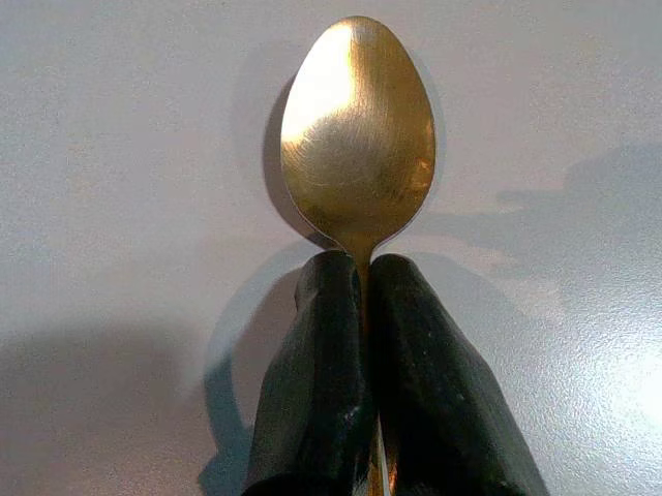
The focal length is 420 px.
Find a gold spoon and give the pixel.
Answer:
(356, 129)

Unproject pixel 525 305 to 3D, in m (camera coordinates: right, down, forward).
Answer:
(0.048, 0.015, 0.103)

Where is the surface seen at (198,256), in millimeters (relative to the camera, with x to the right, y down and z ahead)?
(-34, 3, 107)

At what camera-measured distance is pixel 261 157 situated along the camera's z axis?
11.1cm

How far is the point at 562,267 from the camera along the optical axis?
0.105m

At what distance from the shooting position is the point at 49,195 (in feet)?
0.371

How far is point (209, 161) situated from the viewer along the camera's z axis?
0.369 feet

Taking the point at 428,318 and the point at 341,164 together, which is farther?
the point at 341,164

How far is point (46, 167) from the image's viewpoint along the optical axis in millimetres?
115

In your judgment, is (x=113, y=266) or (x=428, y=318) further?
(x=113, y=266)

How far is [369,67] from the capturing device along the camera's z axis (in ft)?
0.349

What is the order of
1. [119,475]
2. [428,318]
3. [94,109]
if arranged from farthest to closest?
[94,109]
[119,475]
[428,318]

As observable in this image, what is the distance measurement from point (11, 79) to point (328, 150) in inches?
3.93

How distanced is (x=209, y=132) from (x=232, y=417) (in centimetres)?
7.4

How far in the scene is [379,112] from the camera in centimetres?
10.6

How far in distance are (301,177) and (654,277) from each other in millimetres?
91

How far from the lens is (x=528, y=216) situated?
0.108m
